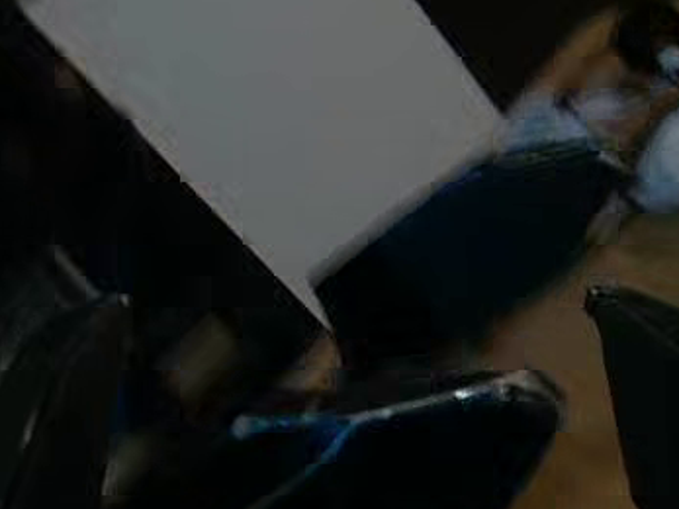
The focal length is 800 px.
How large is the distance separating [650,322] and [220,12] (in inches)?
30.20

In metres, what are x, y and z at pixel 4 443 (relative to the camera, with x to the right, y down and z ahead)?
(-0.031, 0.018, 0.074)

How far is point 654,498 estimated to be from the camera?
92 mm

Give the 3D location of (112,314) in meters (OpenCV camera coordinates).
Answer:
(-0.029, 0.008, 0.102)

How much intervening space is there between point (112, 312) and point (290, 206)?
743 mm

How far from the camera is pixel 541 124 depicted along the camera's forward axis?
0.640m

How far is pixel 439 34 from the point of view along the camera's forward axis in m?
0.917

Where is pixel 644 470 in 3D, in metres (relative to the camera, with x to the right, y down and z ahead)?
(0.035, 0.025, 0.095)

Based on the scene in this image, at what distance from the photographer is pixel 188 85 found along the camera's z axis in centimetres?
79.1

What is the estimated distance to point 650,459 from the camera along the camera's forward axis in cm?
9.3

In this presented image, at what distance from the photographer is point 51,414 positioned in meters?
0.080

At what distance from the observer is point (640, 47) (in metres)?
0.551

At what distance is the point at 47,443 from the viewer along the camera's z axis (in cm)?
7.8

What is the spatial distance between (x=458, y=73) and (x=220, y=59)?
0.956 ft

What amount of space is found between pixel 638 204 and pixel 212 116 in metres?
0.470

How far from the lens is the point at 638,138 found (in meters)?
0.503
